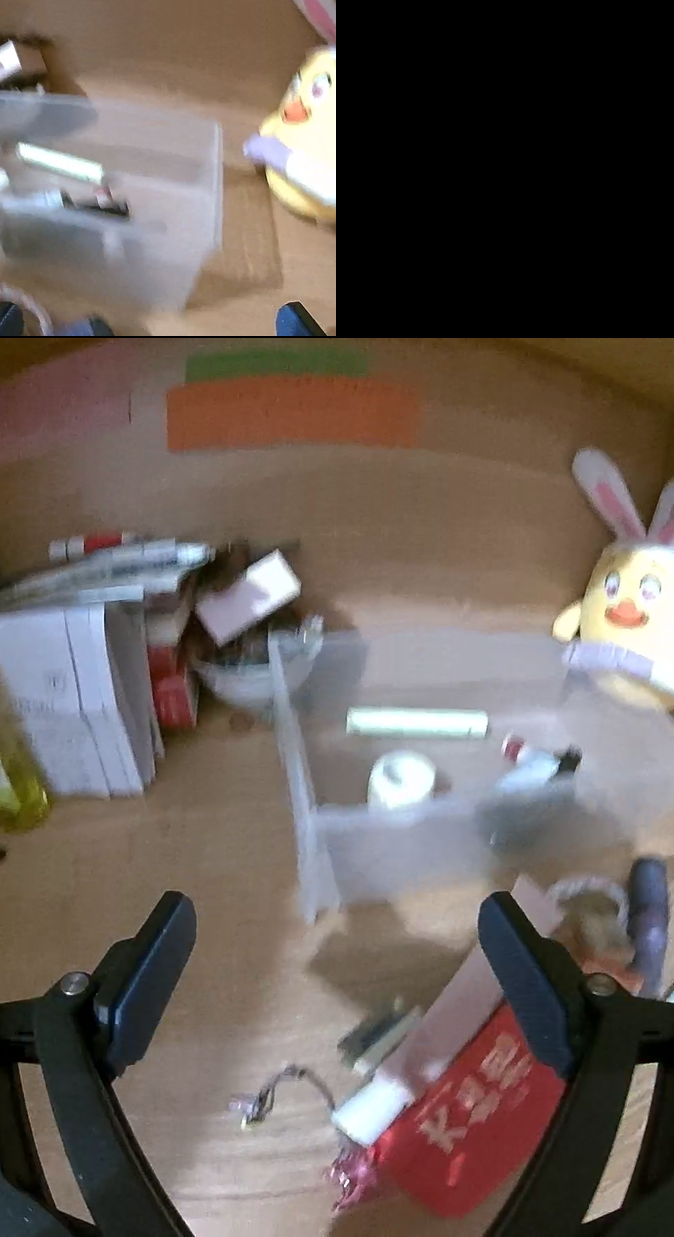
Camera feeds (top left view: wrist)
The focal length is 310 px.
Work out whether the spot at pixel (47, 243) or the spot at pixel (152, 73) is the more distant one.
spot at pixel (152, 73)
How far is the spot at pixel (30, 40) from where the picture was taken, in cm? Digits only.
36.3
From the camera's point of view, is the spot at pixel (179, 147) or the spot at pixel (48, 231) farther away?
spot at pixel (179, 147)
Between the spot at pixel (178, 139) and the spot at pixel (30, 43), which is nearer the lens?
spot at pixel (178, 139)
